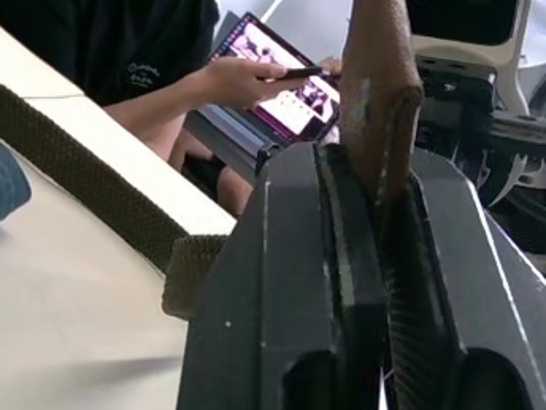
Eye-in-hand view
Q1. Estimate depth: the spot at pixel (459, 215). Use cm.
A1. About 6.8 cm.

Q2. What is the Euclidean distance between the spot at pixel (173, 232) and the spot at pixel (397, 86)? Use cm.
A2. ~36.0 cm

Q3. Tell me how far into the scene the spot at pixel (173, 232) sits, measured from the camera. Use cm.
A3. 41.5 cm from the camera.

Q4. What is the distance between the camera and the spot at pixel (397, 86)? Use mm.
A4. The spot at pixel (397, 86) sits about 64 mm away.

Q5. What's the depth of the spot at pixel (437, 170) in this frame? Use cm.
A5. That's 7.4 cm.

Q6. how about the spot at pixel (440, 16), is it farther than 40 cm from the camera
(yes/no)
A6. No.

